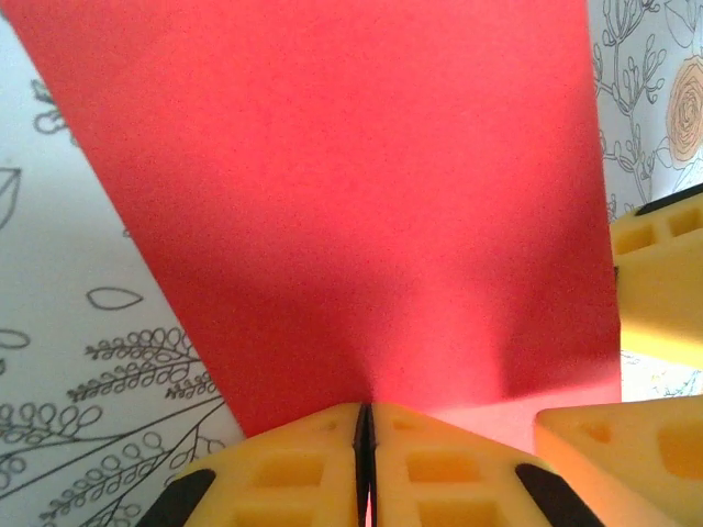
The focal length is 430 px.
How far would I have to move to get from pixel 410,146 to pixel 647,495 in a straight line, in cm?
6.9 centimeters
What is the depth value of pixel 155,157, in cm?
6.1 centimeters
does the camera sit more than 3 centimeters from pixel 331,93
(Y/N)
Y
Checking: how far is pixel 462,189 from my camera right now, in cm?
8.8 centimeters
